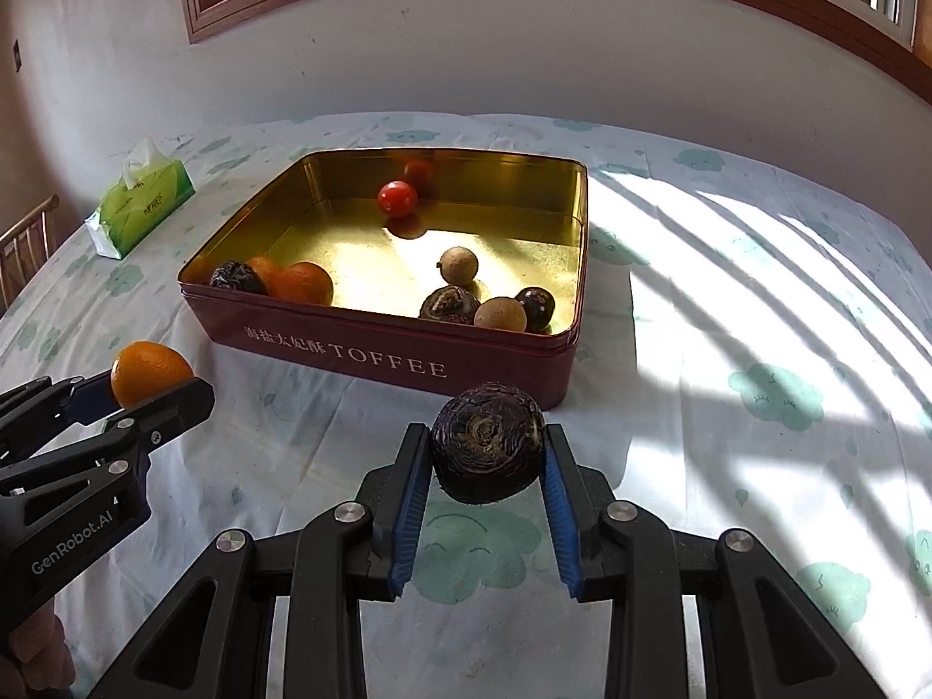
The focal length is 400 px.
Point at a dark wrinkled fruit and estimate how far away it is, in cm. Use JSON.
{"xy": [487, 436], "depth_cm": 10.8}
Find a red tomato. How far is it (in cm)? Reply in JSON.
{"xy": [397, 200], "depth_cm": 28.8}
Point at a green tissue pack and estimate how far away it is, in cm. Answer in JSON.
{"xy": [153, 183], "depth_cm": 32.5}
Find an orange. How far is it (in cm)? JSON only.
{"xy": [299, 283], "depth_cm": 20.3}
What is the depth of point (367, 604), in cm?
12.8
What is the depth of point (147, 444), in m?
0.10
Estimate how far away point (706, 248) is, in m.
0.28
